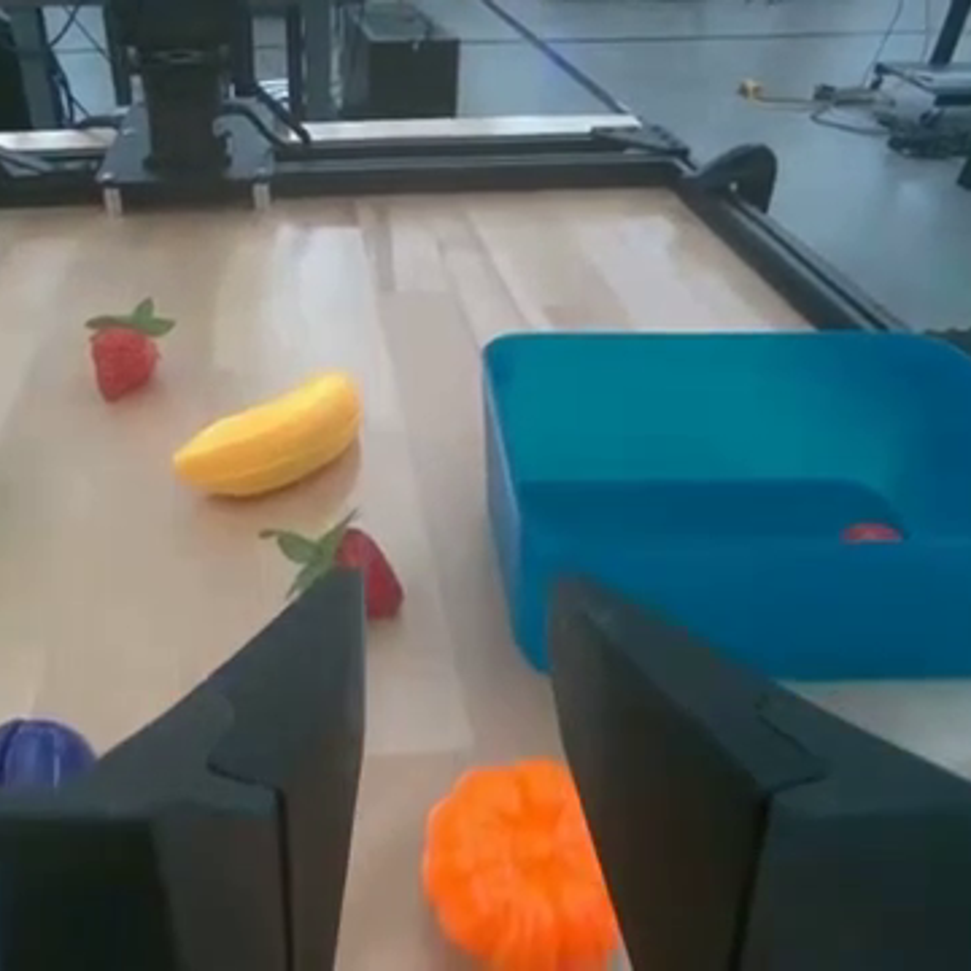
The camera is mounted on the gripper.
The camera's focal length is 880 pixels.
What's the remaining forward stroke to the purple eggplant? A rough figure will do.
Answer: Measured along the approach axis, the fingertips are short of the purple eggplant by 10 cm.
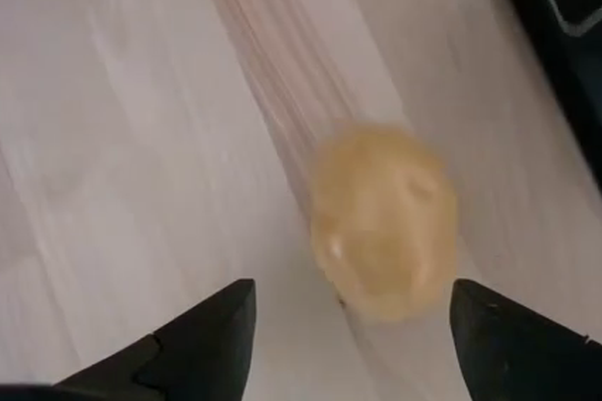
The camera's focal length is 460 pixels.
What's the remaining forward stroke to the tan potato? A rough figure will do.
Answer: Measured along the approach axis, the fingertips are short of the tan potato by 3 cm.
